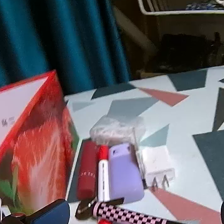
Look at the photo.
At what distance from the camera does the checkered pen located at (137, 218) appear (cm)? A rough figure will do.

22 centimetres.

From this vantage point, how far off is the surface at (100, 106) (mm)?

523 millimetres.

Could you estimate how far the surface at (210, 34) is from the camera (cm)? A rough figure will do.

109 centimetres.

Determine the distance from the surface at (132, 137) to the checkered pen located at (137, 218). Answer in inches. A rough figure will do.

6 inches.

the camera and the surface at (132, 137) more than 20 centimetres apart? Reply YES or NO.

YES.

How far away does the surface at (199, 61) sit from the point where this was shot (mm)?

933 millimetres.

